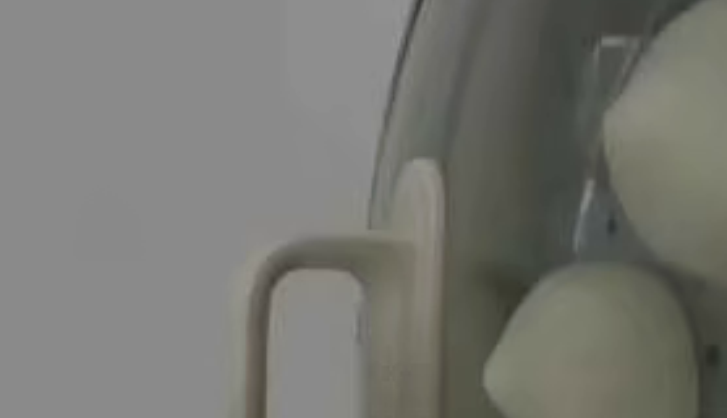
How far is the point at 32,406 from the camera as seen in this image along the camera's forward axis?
451mm

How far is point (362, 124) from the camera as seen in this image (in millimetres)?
503

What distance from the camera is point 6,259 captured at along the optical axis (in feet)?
1.481

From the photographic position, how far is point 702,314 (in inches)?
10.53

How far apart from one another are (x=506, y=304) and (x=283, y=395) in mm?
210

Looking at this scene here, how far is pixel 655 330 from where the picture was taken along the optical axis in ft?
0.861

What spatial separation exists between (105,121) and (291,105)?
4.15 inches

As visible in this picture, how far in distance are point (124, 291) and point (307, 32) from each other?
7.09 inches

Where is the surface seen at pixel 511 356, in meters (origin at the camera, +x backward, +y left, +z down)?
(-0.290, -0.046, 0.048)

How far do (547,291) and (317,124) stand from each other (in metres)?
0.233

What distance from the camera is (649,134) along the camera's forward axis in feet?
0.734

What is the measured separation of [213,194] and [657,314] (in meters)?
0.276

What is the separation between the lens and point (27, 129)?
458 mm

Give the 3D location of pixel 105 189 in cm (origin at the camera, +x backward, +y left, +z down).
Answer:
(-46.6, 14.4, -1.1)

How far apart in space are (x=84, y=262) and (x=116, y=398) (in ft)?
0.256

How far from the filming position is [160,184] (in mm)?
473

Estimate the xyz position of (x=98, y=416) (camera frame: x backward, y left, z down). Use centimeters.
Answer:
(-45.9, 14.8, 11.6)

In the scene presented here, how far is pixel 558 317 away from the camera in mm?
281
